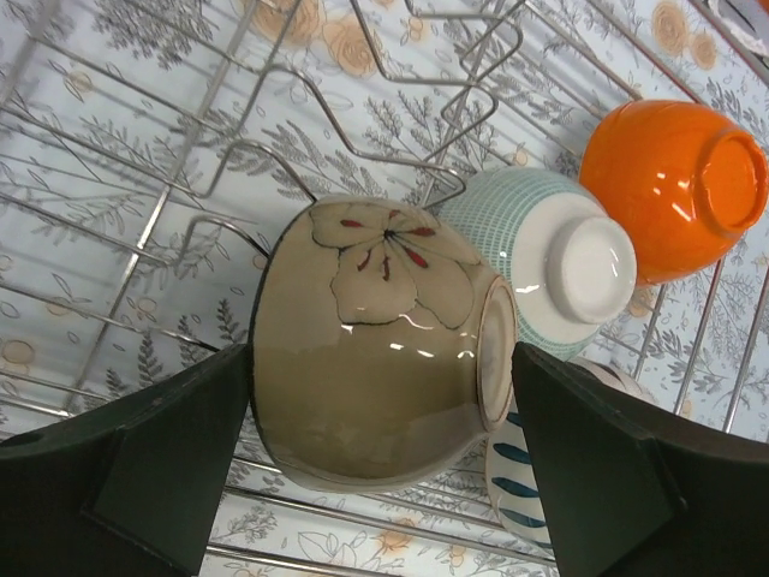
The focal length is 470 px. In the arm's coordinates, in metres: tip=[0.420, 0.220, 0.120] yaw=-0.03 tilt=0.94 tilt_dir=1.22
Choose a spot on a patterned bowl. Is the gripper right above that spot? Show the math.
Patterned bowl: at (382, 335)
Going straight down, the gripper lands at: (380, 354)
Gap right in the picture ≈ -0.006 m
Gap up in the picture ≈ 0.008 m
Picture right, in the arm's axes = (cos(yaw), sin(yaw)) = (cos(-0.03), sin(-0.03)) = (1.000, -0.030)
Picture up, in the arm's axes = (-sin(yaw), cos(yaw)) = (0.030, 1.000)
Move = gap right × picture right + gap up × picture up = -0.006 × (1.000, -0.030) + 0.008 × (0.030, 1.000) = (-0.006, 0.008) m
New position = tip + move = (0.420, 0.220) + (-0.006, 0.008) = (0.414, 0.228) m
Distance to move = √((-0.006)² + 0.008²) = 0.010 m
Lined up (within 0.02 m)? 0.010 < 0.02, so yes
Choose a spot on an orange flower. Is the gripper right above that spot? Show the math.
Orange flower: at (668, 18)
Going straight down, the gripper lands at: (380, 354)
Gap right in the picture ≈ 0.272 m
Gap up in the picture ≈ 0.223 m
Picture right, in the arm's axes = (cos(yaw), sin(yaw)) = (cos(-0.03), sin(-0.03)) = (1.000, -0.030)
Picture up, in the arm's axes = (-sin(yaw), cos(yaw)) = (0.030, 1.000)
Move = gap right × picture right + gap up × picture up = 0.272 × (1.000, -0.030) + 0.223 × (0.030, 1.000) = (0.279, 0.215) m
New position = tip + move = (0.420, 0.220) + (0.279, 0.215) = (0.699, 0.435) m
Distance to move = √(0.279² + 0.215²) = 0.352 m
Lined up (within 0.02 m)? 0.352 ≥ 0.02, so no
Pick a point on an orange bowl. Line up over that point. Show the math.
Orange bowl: at (674, 171)
Going straight down, the gripper lands at: (380, 354)
Gap right in the picture ≈ 0.179 m
Gap up in the picture ≈ 0.083 m
Picture right, in the arm's axes = (cos(yaw), sin(yaw)) = (cos(-0.03), sin(-0.03)) = (1.000, -0.030)
Picture up, in the arm's axes = (-sin(yaw), cos(yaw)) = (0.030, 1.000)
Move = gap right × picture right + gap up × picture up = 0.179 × (1.000, -0.030) + 0.083 × (0.030, 1.000) = (0.181, 0.078) m
New position = tip + move = (0.420, 0.220) + (0.181, 0.078) = (0.601, 0.298) m
Distance to move = √(0.181² + 0.078²) = 0.197 m
Already lined up (within 0.02 m)? 0.197 ≥ 0.02, so no
